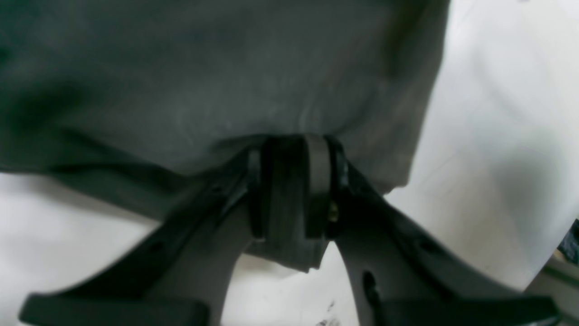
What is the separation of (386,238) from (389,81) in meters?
0.108

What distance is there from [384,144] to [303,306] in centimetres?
11.2

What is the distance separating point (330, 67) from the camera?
138 mm

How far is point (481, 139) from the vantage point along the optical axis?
164 millimetres

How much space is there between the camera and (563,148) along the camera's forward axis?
177 millimetres

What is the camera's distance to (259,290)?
0.149 metres

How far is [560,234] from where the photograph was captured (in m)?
0.180

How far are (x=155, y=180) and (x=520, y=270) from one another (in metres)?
0.251

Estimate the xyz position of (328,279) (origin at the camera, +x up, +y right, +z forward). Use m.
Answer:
(-0.071, 0.021, 0.153)

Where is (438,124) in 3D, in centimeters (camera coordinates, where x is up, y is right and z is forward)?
(2.7, 9.4, 15.9)

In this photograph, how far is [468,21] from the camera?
0.497 feet

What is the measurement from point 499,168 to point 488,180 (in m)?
0.012

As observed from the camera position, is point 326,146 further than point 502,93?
No

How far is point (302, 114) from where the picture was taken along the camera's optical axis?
0.138m

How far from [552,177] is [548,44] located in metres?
0.094

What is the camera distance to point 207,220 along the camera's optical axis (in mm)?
70

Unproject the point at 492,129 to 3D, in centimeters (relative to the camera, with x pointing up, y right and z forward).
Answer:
(2.5, 13.4, 16.4)

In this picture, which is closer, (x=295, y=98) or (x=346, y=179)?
(x=346, y=179)

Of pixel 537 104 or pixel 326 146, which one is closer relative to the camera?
pixel 326 146

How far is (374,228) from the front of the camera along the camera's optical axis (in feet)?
0.238

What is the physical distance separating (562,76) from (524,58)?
0.127 ft
